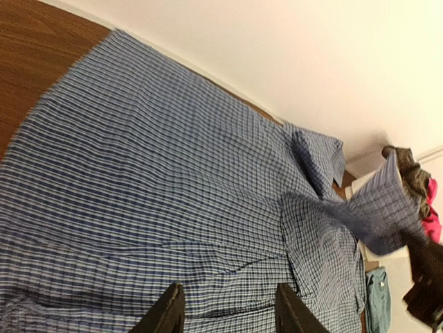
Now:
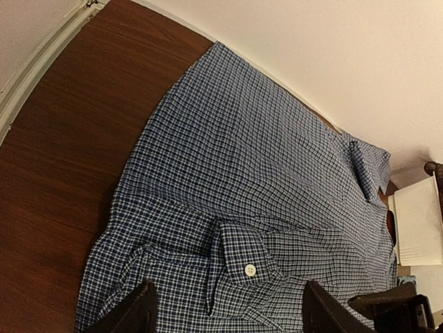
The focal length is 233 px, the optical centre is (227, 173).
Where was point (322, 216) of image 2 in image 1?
[263, 228]
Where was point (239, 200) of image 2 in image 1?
[137, 226]
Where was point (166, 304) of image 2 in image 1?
out of view
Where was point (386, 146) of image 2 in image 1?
[337, 133]
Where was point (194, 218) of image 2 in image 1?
[71, 259]
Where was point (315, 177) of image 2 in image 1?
[249, 181]
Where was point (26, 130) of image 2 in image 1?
out of view
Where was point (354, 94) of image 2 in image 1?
[293, 77]
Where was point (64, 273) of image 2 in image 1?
out of view
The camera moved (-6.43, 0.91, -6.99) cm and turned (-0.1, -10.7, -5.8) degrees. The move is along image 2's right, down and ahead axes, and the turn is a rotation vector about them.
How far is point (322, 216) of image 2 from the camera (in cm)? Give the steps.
Match in image 1: (263, 228)
Lens distortion: too large to triangulate
Estimated depth ≈ 37.7 cm
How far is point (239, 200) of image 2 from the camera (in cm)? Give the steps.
Match in image 1: (137, 226)
Lens distortion: too large to triangulate
Estimated depth ≈ 28.6 cm
